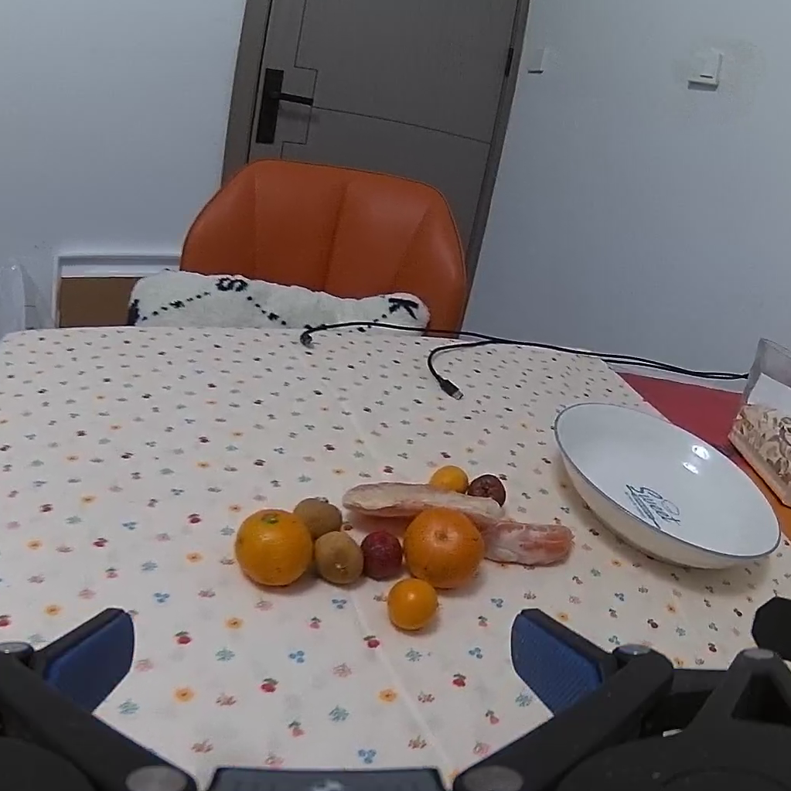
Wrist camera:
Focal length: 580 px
Judging by eye, the red fruit at x=380, y=548 is three hundred three millimetres from the camera.
The width across the small orange at x=274, y=548 works out to thirty-nine millimetres.
